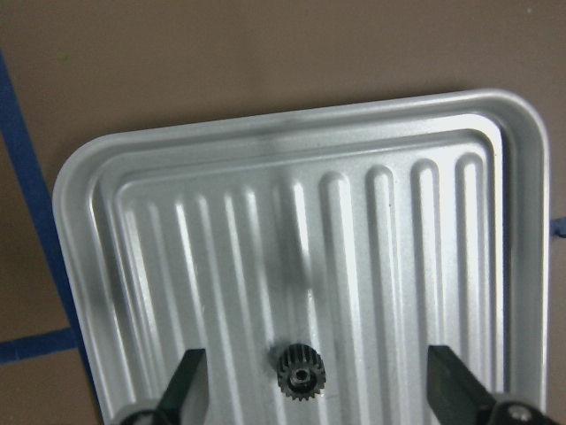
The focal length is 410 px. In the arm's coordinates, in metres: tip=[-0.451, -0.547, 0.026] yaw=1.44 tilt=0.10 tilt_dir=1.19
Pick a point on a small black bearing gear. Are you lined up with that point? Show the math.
Small black bearing gear: at (302, 375)
Where the gripper would land: (304, 329)
Error right in the image: about -0.002 m
Error up in the image: about -0.019 m
Image right, in the arm's axes = (cos(yaw), sin(yaw)) = (cos(1.44), sin(1.44)) = (0.130, 0.991)
Image up, in the arm's axes = (-sin(yaw), cos(yaw)) = (-0.991, 0.130)
Move = error right * image right + error up * image up = -0.002 * (0.130, 0.991) + (-0.019) * (-0.991, 0.130) = (0.019, -0.004) m
Goal = tip + move = (-0.451, -0.547) + (0.019, -0.004) = (-0.432, -0.551) m
Length of the move = sqrt(0.019^2 + (-0.004)^2) = 0.019 m
Lined up (within 0.02 m)? 0.019 < 0.02, so yes
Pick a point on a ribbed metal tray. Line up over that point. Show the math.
Ribbed metal tray: at (364, 232)
Where the gripper would land: (304, 329)
Error right in the image: about 0.027 m
Error up in the image: about 0.045 m
Image right, in the arm's axes = (cos(yaw), sin(yaw)) = (cos(1.44), sin(1.44)) = (0.130, 0.991)
Image up, in the arm's axes = (-sin(yaw), cos(yaw)) = (-0.991, 0.130)
Move = error right * image right + error up * image up = 0.027 * (0.130, 0.991) + 0.045 * (-0.991, 0.130) = (-0.041, 0.033) m
Goal = tip + move = (-0.451, -0.547) + (-0.041, 0.033) = (-0.492, -0.514) m
Length of the move = sqrt((-0.041)^2 + 0.033^2) = 0.053 m
Already lined up (within 0.02 m)? 0.053 >= 0.02, so no
